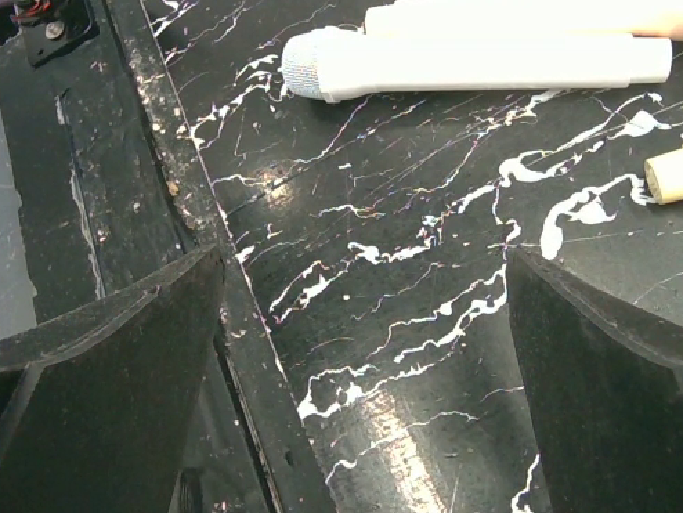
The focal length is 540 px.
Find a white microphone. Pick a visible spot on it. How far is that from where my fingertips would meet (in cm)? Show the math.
Where the fingertips would meet: at (361, 260), depth ≈ 14.9 cm
White microphone: at (331, 64), depth ≈ 34.0 cm
Forward = object depth - fingertip depth = 34.0 - 14.9 = 19.1 cm
Right of the fingertips ≈ -2.1 cm
Down from the fingertips ≈ -9.7 cm
Straight-line distance = √(forward² + right² + down²) = √(19.1² + (-2.1)² + (-9.7)²) = 21.5 cm
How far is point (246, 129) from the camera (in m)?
0.393
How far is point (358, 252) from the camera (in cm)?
33.3
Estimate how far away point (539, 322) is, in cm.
11.9
